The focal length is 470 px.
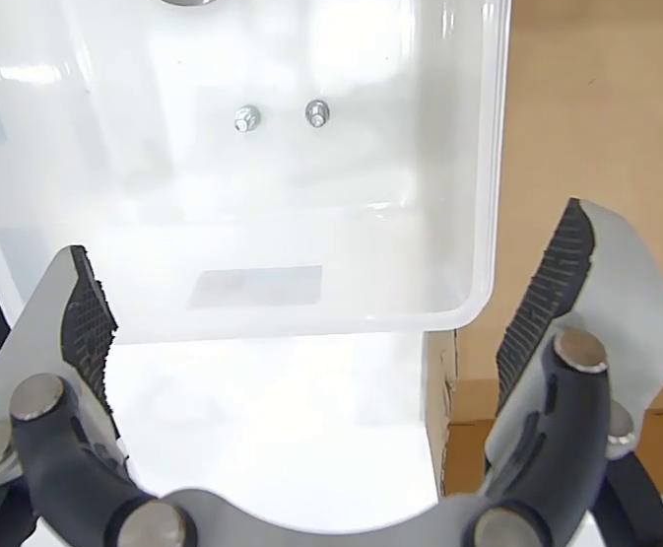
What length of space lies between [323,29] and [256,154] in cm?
7.5

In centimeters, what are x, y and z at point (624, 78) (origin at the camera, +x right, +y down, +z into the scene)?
(15.0, -10.0, 22.9)

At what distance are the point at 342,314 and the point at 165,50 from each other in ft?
0.519

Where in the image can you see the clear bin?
(498, 14)

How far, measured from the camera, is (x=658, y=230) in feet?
0.899

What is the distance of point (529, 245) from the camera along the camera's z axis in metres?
0.281

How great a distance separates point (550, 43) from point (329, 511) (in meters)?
0.395

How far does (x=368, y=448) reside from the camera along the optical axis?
38.3cm

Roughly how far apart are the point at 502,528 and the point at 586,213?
0.071 meters

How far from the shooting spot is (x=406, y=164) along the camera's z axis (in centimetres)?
25.4

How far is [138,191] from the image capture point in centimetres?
27.0

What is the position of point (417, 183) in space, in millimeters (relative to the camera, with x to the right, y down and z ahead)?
(44, -49, 259)

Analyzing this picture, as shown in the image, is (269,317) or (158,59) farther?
(158,59)

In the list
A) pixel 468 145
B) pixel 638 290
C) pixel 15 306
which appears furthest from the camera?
pixel 15 306

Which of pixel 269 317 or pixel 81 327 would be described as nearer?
pixel 81 327

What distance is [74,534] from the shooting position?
0.067 meters

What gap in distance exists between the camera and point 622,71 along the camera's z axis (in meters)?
0.227

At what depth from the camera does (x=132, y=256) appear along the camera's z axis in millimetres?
265
